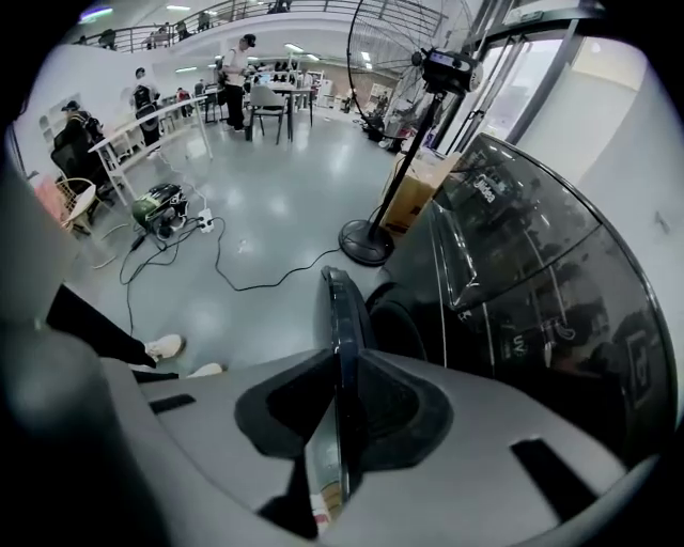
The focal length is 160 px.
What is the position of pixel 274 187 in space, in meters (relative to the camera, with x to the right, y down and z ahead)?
(-0.632, -0.753, 1.269)

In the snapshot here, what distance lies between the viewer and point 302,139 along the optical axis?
80.40 inches

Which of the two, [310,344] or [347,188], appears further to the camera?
[347,188]

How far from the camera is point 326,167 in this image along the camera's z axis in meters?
1.657

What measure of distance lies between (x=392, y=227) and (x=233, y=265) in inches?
44.63

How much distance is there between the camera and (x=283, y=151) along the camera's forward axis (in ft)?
5.595

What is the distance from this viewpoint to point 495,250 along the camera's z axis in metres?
0.090

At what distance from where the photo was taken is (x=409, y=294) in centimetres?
21.0

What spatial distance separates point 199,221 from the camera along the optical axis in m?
0.888

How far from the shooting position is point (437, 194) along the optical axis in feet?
0.670

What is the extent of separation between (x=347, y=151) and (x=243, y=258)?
2.206 metres

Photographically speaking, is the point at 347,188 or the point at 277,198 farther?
the point at 347,188

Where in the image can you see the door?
[340, 305]

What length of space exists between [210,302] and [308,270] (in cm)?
57.7

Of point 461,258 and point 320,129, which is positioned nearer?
point 461,258

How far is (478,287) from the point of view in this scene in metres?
0.099

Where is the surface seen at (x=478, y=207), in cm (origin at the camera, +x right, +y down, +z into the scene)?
(11.9, -5.8, 11.5)

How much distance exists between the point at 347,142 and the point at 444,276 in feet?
10.158
